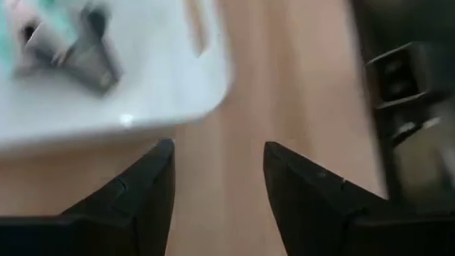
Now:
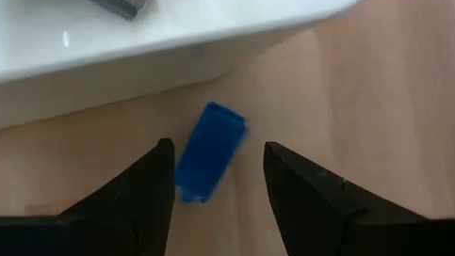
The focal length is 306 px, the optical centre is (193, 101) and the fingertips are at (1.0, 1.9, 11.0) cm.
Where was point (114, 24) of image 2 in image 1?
[90, 99]
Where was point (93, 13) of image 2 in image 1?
[77, 90]
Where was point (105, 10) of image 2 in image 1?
[86, 89]
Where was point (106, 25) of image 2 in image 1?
[85, 100]
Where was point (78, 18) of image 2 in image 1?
[68, 93]
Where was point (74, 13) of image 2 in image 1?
[66, 90]
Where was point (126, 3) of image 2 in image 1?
[98, 87]
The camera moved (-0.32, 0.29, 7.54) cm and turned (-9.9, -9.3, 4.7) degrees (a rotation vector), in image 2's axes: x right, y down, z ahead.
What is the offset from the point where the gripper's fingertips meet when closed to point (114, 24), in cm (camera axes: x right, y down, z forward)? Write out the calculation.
Match in image 1: (90, 99)
Lens distortion: small
Corrected for the turn = (90, 99) rotated by (9.9, 9.3, -4.7) degrees = (140, 53)
Shift in y = 53 − 24 = 29 px
Pixels from centre = 53 − 101 = -48 px
Depth = (focal length × move down − pixels from centre × move ahead) ÷ shift = (306 × 0.29 − (-48) × 7.54) ÷ 29 = (88.74 − (-361.92)) ÷ 29 = 450.66 ÷ 29 = 15.5 cm
Right of the camera = (x − centre x) × depth ÷ focal length = (114 − 193) × 15.5 ÷ 306 = -4.0 cm
Down from the camera = (y − centre y) × depth ÷ focal length = (24 − 101) × 15.5 ÷ 306 = -3.9 cm
From the fingertips = (right, down, depth) − fingertips = (-4.0, -3.9, 15.5) − (1.0, 1.9, 11.0) = (-5.0, -5.8, 4.5) cm
Between the fingers? no
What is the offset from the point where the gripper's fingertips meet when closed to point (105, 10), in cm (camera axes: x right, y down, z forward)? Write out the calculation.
Match in image 1: (86, 89)
Lens distortion: small
Corrected for the turn = (86, 89) rotated by (9.9, 9.3, -4.7) degrees = (135, 43)
Shift in y = 43 − 10 = 33 px
Pixels from centre = 43 − 101 = -58 px
Depth = (focal length × move down − pixels from centre × move ahead) ÷ shift = (306 × 0.29 − (-58) × 7.54) ÷ 33 = (88.74 − (-437.32)) ÷ 33 = 526.06 ÷ 33 = 15.9 cm
Right of the camera = (x − centre x) × depth ÷ focal length = (105 − 193) × 15.9 ÷ 306 = -4.6 cm
Down from the camera = (y − centre y) × depth ÷ focal length = (10 − 101) × 15.9 ÷ 306 = -4.7 cm
From the fingertips = (right, down, depth) − fingertips = (-4.6, -4.7, 15.9) − (1.0, 1.9, 11.0) = (-5.6, -6.6, 4.9) cm
Between the fingers? no
